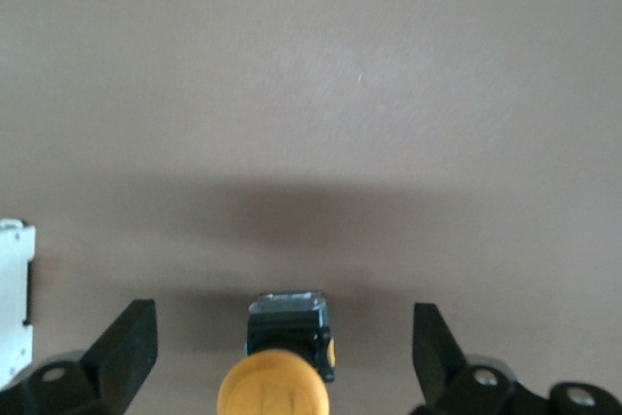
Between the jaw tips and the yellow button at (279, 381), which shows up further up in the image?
The jaw tips.
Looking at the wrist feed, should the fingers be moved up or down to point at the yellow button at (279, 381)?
Down.
